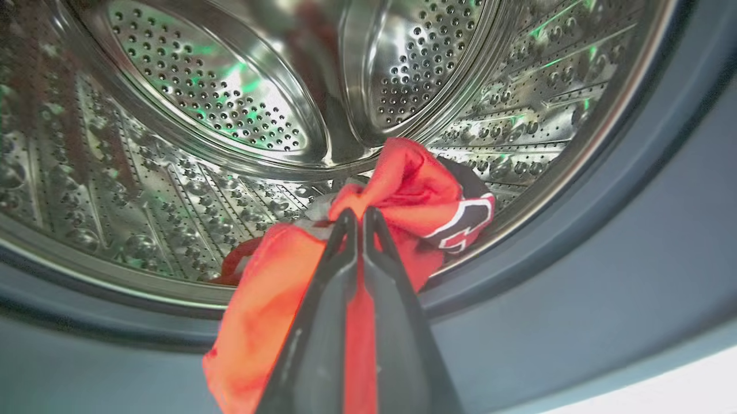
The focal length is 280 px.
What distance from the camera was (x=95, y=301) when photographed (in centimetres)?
15.5

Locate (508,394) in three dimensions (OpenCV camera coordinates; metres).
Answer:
(0.072, 0.099, 0.141)

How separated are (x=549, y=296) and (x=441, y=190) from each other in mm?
82

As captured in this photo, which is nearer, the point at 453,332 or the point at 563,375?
the point at 563,375

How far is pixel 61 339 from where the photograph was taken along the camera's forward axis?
131 millimetres

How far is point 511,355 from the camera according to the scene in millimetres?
149

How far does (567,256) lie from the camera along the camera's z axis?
0.475ft

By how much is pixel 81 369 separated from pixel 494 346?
21.4cm

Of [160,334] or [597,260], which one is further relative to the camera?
[160,334]

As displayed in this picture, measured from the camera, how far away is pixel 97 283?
0.525 ft

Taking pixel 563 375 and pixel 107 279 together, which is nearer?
pixel 563 375

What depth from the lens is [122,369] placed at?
14.4cm

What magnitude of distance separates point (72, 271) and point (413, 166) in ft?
0.647

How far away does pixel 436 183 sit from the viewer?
141mm

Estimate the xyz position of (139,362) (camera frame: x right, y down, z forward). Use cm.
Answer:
(-12.6, 9.0, 15.1)

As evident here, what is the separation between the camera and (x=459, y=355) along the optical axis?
167 millimetres

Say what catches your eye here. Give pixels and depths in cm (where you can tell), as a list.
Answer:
- clothes [414,190]: 14.0 cm
- grey door ring [605,242]
- drum [231,97]

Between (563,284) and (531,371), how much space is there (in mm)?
47
